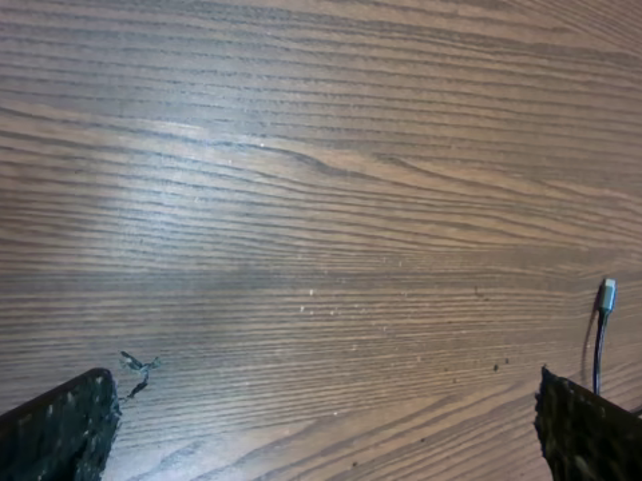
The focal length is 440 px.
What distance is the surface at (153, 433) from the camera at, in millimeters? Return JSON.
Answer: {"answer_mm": 223}
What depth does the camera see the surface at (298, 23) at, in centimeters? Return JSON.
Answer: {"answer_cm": 23.7}
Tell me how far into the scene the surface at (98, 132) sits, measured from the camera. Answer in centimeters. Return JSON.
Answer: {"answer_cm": 20.0}
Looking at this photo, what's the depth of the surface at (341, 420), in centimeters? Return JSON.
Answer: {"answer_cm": 27.3}
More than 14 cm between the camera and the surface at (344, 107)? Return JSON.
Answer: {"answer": true}
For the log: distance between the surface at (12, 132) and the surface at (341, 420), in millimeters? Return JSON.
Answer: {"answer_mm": 231}
